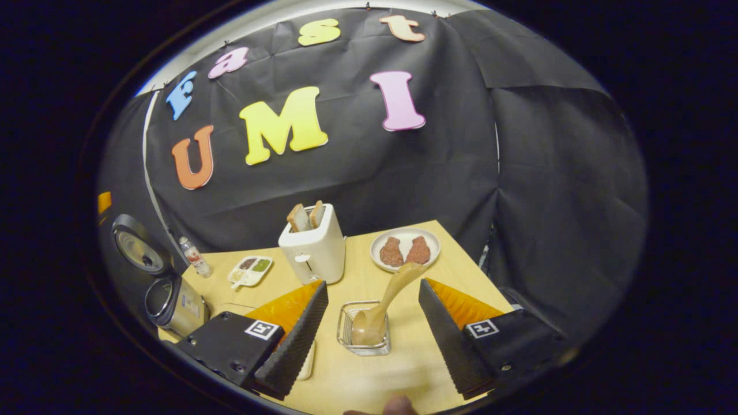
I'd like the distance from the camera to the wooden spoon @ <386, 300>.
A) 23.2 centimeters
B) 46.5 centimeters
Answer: A
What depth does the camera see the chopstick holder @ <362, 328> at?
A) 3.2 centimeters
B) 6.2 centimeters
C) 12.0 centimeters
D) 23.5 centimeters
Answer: D
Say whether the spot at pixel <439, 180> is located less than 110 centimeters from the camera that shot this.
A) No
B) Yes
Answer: B
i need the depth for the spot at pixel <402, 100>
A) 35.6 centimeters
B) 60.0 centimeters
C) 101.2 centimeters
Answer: B
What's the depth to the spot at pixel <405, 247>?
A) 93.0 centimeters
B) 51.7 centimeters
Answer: B
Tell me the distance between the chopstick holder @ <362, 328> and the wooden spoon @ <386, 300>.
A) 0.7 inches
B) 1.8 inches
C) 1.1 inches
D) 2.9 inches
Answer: D
